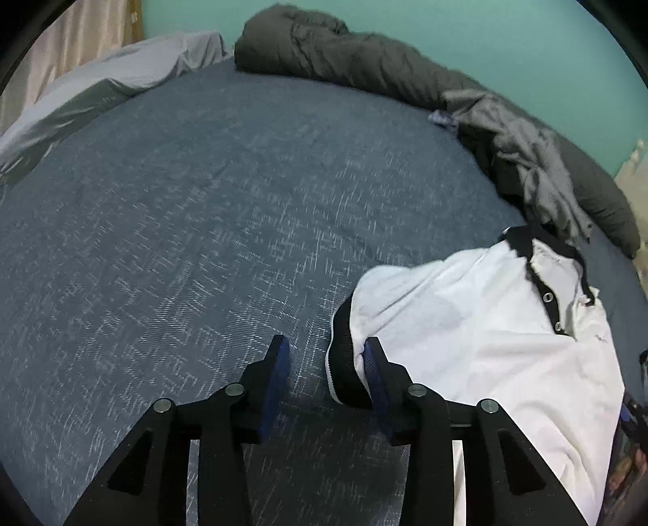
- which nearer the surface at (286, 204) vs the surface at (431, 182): the surface at (286, 204)
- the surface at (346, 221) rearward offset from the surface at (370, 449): 10.6 centimeters
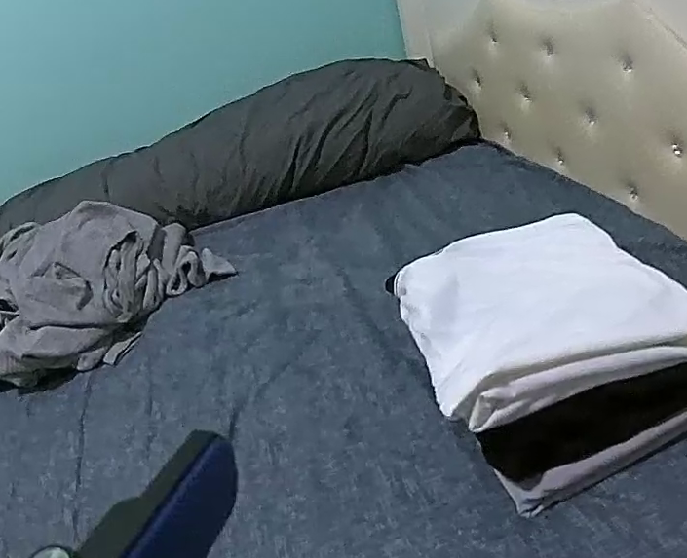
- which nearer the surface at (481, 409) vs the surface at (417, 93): the surface at (481, 409)
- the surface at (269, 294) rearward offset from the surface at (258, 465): 32.3 centimeters
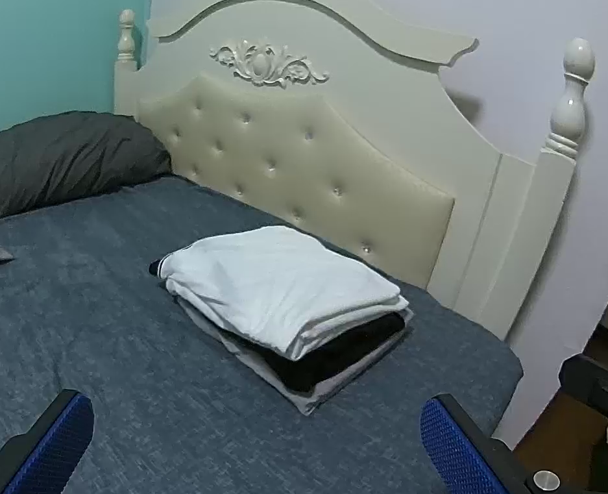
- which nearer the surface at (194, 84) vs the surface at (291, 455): the surface at (291, 455)
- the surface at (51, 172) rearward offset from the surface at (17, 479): 83.2 centimeters
